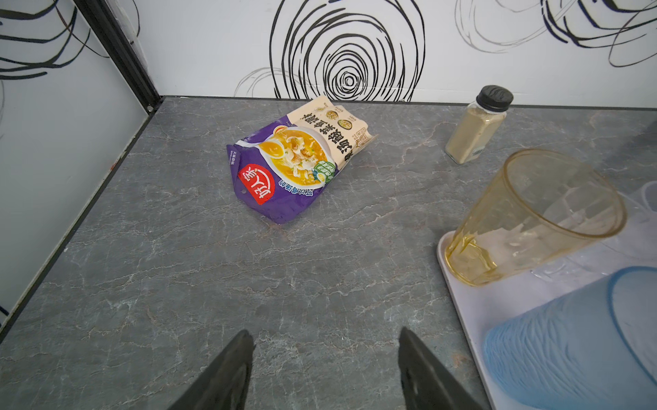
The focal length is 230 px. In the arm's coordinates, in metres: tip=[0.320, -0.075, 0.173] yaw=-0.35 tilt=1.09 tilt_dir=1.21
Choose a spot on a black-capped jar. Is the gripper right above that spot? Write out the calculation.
Black-capped jar: at (476, 123)
Going straight down, the gripper lands at: (318, 367)
Gap right in the image: about 0.226 m
Gap up in the image: about 0.276 m
Image right, in the arm's axes = (cos(yaw), sin(yaw)) = (cos(-0.35), sin(-0.35)) = (0.939, -0.343)
Image up, in the arm's axes = (-sin(yaw), cos(yaw)) = (0.343, 0.939)
Move = gap right * image right + gap up * image up = 0.226 * (0.939, -0.343) + 0.276 * (0.343, 0.939) = (0.307, 0.182) m
Goal = tip + move = (0.320, -0.075) + (0.307, 0.182) = (0.627, 0.107) m
Distance to move = sqrt(0.307^2 + 0.182^2) = 0.357 m
Lined up (within 0.02 m)? 0.357 >= 0.02, so no
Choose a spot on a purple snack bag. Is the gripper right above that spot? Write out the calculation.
Purple snack bag: at (291, 159)
Going straight down, the gripper lands at: (318, 367)
Gap right in the image: about -0.047 m
Gap up in the image: about 0.257 m
Image right, in the arm's axes = (cos(yaw), sin(yaw)) = (cos(-0.35), sin(-0.35)) = (0.939, -0.343)
Image up, in the arm's axes = (-sin(yaw), cos(yaw)) = (0.343, 0.939)
Move = gap right * image right + gap up * image up = -0.047 * (0.939, -0.343) + 0.257 * (0.343, 0.939) = (0.044, 0.257) m
Goal = tip + move = (0.320, -0.075) + (0.044, 0.257) = (0.364, 0.182) m
Distance to move = sqrt(0.044^2 + 0.257^2) = 0.261 m
Lined up (within 0.02 m)? 0.261 >= 0.02, so no
